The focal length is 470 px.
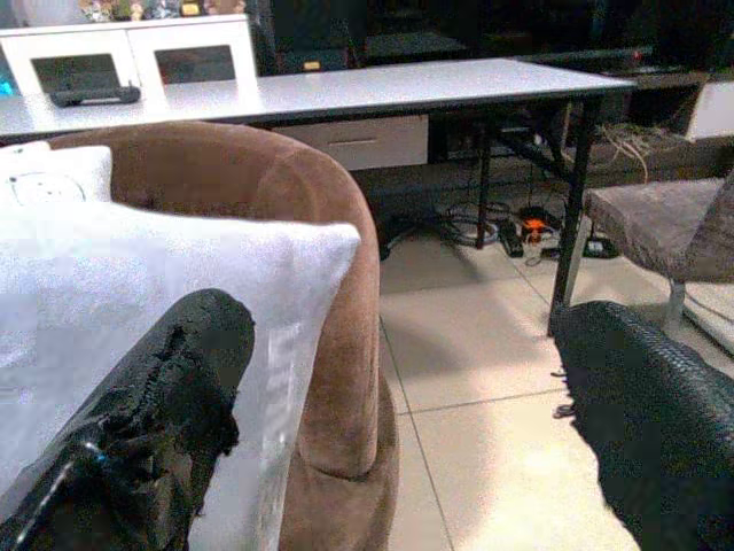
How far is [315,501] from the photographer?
55.9cm

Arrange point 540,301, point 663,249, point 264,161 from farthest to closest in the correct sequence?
point 540,301 > point 663,249 > point 264,161

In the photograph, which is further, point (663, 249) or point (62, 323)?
point (663, 249)

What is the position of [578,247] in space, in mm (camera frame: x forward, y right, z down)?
(1324, 609, -66)

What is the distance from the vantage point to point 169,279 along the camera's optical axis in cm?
33.1

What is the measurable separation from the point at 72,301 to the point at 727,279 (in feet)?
3.495

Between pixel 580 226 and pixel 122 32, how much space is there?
146.4cm

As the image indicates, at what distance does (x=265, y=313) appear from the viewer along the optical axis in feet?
1.141

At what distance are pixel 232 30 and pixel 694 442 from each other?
1.647m

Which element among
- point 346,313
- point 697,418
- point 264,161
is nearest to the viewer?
point 697,418

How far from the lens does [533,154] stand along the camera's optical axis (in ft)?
4.421

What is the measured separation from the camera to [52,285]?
1.013ft

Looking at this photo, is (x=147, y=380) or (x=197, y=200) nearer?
(x=147, y=380)

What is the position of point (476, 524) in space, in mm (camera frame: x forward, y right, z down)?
(900, 217, 489)

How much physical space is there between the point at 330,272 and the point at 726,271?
87.6 cm

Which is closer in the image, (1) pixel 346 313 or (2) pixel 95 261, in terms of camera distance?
(2) pixel 95 261

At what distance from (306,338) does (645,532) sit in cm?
30.8

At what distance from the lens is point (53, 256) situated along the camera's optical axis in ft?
1.029

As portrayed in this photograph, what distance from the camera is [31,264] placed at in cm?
30.9

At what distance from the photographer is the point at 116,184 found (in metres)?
0.793

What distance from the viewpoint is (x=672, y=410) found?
67 mm

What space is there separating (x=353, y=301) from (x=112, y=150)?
0.570 meters

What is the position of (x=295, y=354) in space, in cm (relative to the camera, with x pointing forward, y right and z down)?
(36.0, -5.3, 6.4)
